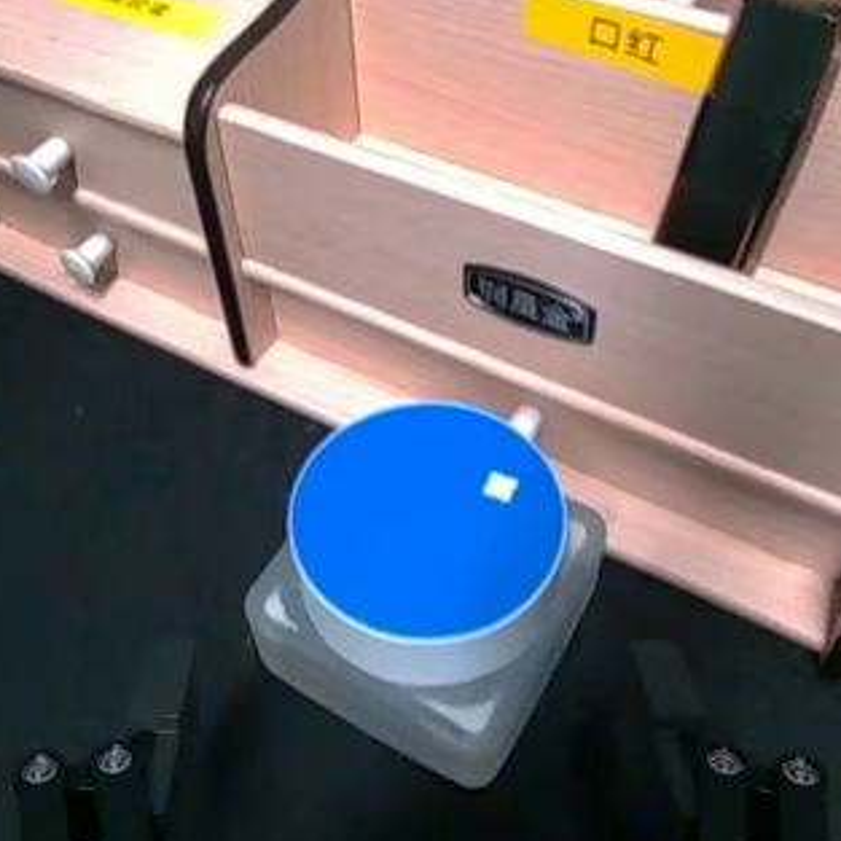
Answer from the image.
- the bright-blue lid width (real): 0.05 m
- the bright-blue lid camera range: 0.20 m
